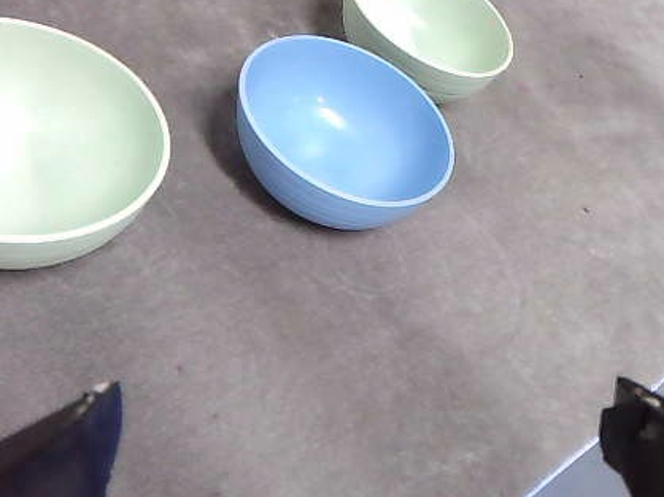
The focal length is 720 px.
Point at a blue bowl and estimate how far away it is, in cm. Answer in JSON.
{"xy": [350, 146], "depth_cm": 48.4}
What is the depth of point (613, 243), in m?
0.553
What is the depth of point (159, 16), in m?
0.496
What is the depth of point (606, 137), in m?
0.645
